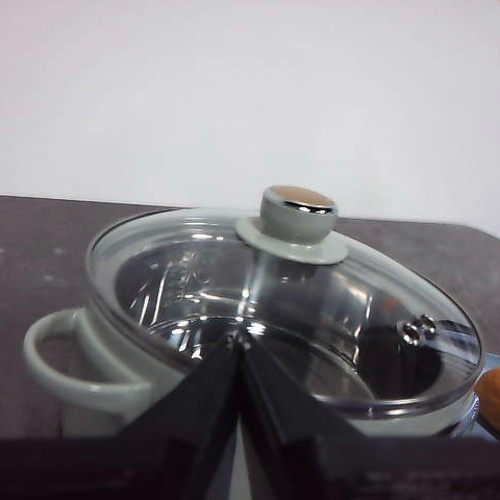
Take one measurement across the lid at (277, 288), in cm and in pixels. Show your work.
Real size ≈ 24.1 cm
Edges: (95, 240), (481, 343)
Size in the image = √((481 − 95)² + (343 − 240)²) = 400 px
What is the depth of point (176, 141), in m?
0.78
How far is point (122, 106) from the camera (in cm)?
72.2
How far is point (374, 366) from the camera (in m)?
0.32
